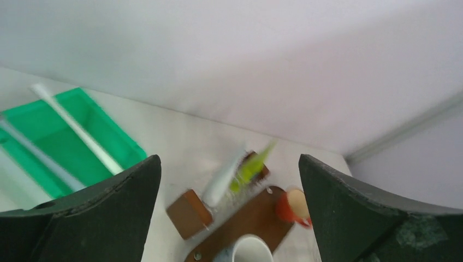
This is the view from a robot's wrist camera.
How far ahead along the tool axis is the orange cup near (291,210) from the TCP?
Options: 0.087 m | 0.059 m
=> 0.087 m
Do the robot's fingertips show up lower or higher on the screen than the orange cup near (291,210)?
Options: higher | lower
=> higher
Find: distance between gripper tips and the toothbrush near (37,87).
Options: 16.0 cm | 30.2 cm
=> 30.2 cm
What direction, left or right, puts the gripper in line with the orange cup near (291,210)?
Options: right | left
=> right
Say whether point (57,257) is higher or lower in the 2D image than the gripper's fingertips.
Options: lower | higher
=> lower
